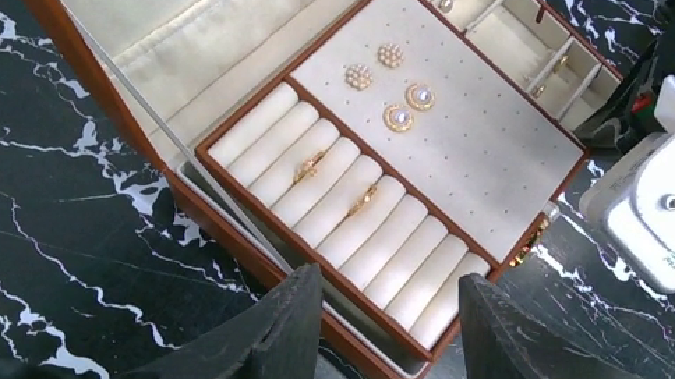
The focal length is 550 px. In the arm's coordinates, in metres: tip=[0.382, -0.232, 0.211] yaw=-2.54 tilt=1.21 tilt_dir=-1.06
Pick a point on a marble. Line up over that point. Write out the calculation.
Marble: pixel (82, 273)
Spot straight below the gripper: (314, 348)
Error right in the picture ≈ -0.135 m
Error up in the picture ≈ 0.037 m
Picture right, in the arm's axes = (cos(yaw), sin(yaw)) = (cos(-2.54), sin(-2.54)) = (-0.824, -0.566)
Picture up, in the arm's axes = (-sin(yaw), cos(yaw)) = (0.566, -0.824)
Move = error right · picture right + error up · picture up = -0.135 · (-0.824, -0.566) + 0.037 · (0.566, -0.824) = (0.132, 0.046) m
Goal = tip + move = (0.382, -0.232) + (0.132, 0.046) = (0.514, -0.186) m
Distance to move = √(0.132² + 0.046²) = 0.140 m
Lined up to begin with (within 0.02 m)? 0.140 ≥ 0.02, so no
